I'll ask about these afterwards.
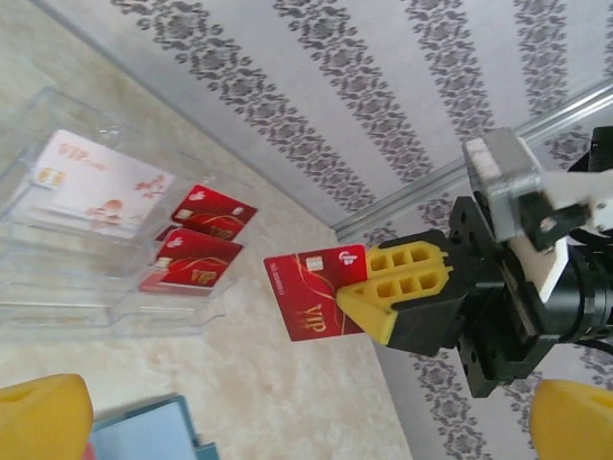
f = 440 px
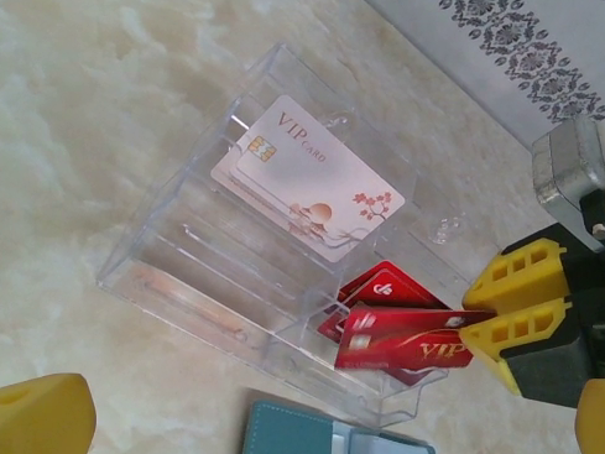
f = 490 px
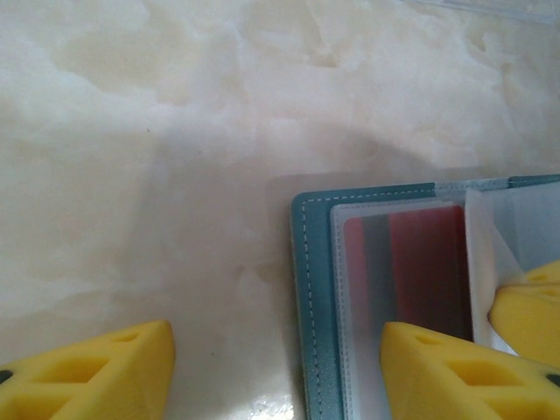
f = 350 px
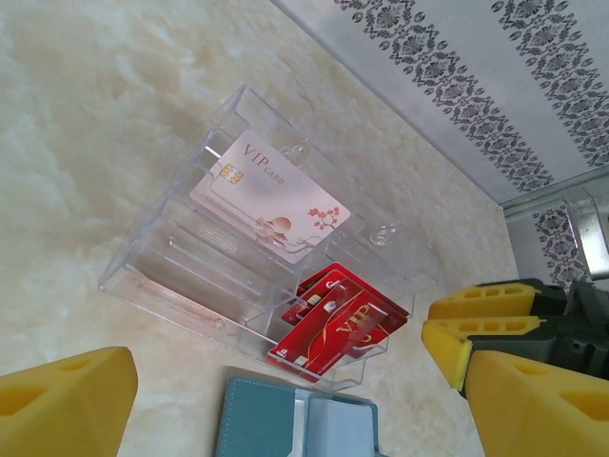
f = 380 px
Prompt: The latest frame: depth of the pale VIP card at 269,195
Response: 8.8 inches.

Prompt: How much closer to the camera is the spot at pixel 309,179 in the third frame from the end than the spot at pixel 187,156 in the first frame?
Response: 11.3 inches.

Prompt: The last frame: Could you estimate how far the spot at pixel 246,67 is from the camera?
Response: 14.4 inches.

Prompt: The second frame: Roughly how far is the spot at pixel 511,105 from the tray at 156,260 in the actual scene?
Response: 23.1 inches.

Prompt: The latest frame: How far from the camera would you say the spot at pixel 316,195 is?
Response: 9.0 inches.

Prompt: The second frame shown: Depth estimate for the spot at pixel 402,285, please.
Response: 10.3 inches.

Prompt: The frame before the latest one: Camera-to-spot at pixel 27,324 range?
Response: 3.2 inches.

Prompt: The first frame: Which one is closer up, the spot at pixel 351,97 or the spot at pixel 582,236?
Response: The spot at pixel 582,236.

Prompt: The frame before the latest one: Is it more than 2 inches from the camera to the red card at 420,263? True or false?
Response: True.

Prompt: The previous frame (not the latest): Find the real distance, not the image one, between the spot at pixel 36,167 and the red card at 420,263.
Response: 4.7 inches.

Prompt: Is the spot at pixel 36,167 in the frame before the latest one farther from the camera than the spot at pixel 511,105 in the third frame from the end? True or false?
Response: False.

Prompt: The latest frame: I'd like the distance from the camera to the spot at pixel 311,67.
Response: 17.8 inches.

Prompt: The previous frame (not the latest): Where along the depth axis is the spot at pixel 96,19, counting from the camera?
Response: 3.6 inches.

